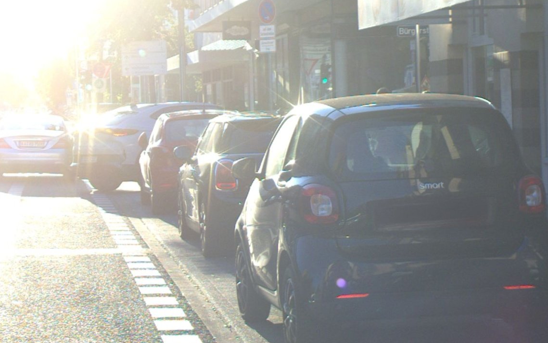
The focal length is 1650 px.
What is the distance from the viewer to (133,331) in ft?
37.7

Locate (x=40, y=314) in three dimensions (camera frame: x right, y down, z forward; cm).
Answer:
(-175, 106, 1235)

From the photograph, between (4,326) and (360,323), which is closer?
(360,323)

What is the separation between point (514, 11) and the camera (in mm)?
21220

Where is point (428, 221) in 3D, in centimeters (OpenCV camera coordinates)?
(90, 29, 960)

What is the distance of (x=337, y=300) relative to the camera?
943 centimetres

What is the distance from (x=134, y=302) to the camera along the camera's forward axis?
42.8ft

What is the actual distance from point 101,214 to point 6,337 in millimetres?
12694

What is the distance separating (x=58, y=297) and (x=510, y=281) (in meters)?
4.82

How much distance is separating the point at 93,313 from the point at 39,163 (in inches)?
866

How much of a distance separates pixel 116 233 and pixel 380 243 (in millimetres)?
10875

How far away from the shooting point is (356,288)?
9467mm

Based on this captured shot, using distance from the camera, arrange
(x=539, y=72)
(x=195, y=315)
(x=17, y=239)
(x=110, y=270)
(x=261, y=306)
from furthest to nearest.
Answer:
(x=539, y=72) → (x=17, y=239) → (x=110, y=270) → (x=195, y=315) → (x=261, y=306)

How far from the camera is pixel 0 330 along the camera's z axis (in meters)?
11.5

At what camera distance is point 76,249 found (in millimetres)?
17707

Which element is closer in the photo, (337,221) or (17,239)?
(337,221)

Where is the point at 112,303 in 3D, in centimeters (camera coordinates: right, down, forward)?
(-127, 103, 1296)

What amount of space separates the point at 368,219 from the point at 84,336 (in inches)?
98.9

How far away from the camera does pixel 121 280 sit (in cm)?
1458

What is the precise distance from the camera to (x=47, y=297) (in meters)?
13.3

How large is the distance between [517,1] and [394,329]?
13450 millimetres

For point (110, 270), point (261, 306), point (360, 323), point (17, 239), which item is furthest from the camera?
point (17, 239)

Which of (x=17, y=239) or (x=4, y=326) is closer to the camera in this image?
(x=4, y=326)
